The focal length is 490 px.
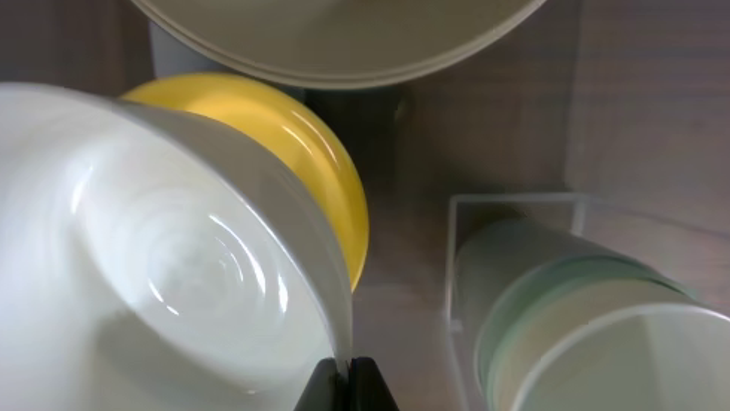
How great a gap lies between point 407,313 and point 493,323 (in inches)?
4.09

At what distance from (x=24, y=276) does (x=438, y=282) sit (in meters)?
0.190

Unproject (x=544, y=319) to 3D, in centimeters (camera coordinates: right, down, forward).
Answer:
(5.4, 3.5, 14.7)

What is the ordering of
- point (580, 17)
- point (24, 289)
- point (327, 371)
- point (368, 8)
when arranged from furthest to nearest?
1. point (580, 17)
2. point (368, 8)
3. point (24, 289)
4. point (327, 371)

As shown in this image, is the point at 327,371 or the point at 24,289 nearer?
the point at 327,371

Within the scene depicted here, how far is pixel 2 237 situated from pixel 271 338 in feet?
0.264

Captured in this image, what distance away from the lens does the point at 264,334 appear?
149 mm

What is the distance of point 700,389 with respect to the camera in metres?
0.150

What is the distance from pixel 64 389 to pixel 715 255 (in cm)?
30.7

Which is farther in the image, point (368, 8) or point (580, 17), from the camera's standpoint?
point (580, 17)

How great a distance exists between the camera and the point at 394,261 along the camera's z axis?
26.0cm

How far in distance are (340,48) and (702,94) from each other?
0.185 m

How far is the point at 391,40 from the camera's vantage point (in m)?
0.186

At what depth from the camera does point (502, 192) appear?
0.831 ft

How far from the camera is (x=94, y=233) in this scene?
144 mm

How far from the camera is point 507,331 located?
6.26 inches

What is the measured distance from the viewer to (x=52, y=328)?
140 millimetres

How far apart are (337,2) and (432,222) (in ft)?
0.385

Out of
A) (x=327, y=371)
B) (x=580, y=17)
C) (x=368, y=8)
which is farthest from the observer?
(x=580, y=17)

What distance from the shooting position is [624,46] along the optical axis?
237 millimetres

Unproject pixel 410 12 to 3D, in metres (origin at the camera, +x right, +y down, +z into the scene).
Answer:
(0.018, -0.078, 0.197)

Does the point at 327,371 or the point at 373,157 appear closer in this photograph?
the point at 327,371

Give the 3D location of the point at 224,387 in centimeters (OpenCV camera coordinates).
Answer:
(-4.5, 5.8, 15.1)
